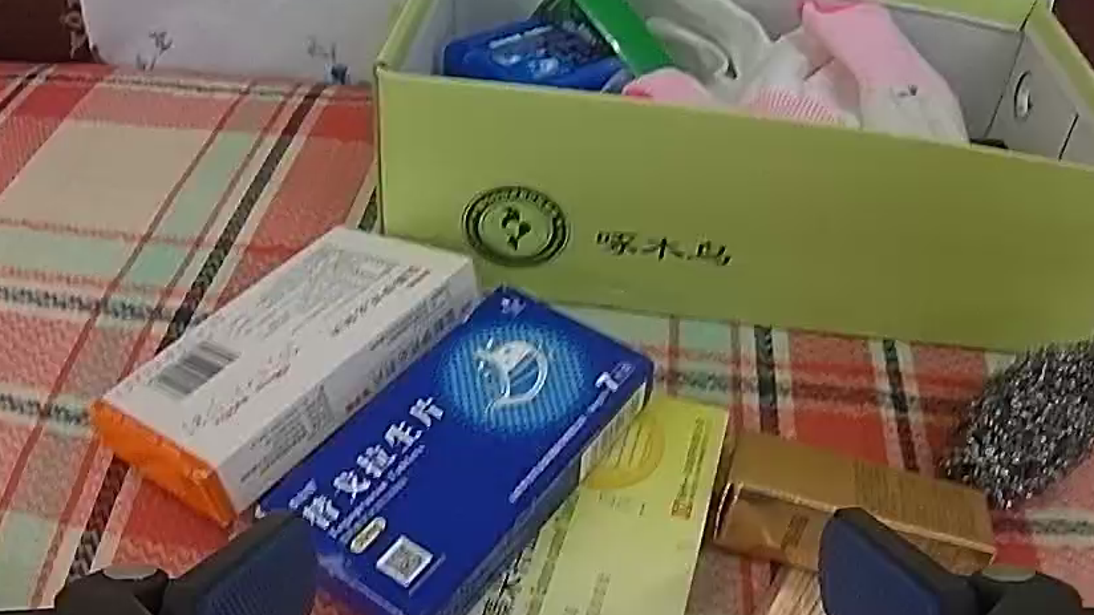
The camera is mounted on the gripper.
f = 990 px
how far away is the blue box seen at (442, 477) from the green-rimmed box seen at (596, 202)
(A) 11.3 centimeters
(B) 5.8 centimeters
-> A
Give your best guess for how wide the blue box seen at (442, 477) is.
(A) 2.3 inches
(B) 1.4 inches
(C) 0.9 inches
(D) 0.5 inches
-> A
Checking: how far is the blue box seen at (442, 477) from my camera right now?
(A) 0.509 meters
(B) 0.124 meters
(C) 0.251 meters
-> C
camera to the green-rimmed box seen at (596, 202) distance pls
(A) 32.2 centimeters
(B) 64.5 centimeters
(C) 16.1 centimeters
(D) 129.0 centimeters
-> A
